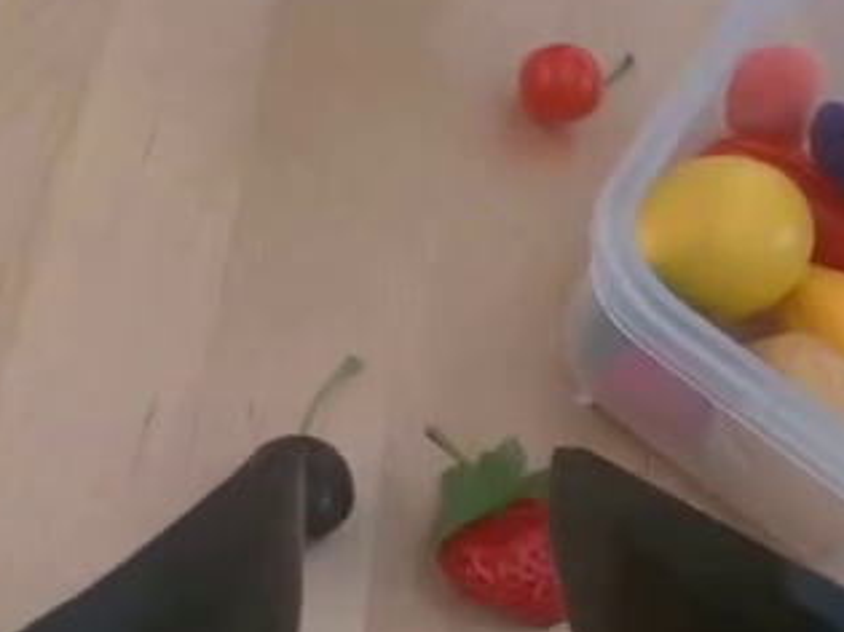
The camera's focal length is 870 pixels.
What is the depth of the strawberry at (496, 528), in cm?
19.6
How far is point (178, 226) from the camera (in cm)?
23.2
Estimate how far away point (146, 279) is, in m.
0.224
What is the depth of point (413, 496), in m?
0.216
